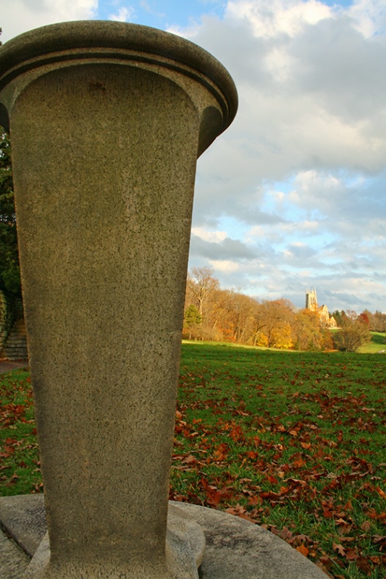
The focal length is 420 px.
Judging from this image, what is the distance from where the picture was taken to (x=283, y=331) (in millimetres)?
54250

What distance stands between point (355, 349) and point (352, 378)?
40163 mm

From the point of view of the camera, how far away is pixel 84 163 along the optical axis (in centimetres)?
181

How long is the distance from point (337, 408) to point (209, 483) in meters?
4.35

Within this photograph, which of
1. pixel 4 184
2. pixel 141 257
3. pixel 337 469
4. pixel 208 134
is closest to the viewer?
pixel 141 257

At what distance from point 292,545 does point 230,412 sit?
4.37m

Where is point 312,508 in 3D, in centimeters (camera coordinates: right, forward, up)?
(101, 352, -184)

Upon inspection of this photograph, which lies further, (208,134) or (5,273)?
(5,273)

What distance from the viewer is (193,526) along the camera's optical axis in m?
2.47

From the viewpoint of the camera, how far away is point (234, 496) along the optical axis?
375 cm

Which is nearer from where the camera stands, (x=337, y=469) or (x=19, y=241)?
(x=19, y=241)

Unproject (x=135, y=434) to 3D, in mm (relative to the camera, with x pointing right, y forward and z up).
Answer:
(-252, 1842, -639)

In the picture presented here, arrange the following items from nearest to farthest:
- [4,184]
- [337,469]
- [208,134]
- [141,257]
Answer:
[141,257]
[208,134]
[337,469]
[4,184]

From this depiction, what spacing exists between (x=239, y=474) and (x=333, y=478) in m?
0.92

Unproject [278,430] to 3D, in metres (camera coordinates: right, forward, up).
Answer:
(1.23, 6.02, -2.04)

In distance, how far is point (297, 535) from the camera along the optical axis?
308cm

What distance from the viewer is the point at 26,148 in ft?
6.01

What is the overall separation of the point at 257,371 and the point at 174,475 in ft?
30.3

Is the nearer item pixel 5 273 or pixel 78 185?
pixel 78 185

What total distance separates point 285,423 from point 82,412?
17.2 feet

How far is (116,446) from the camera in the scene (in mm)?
1840

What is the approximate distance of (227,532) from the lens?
261cm

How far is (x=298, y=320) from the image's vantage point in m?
58.9
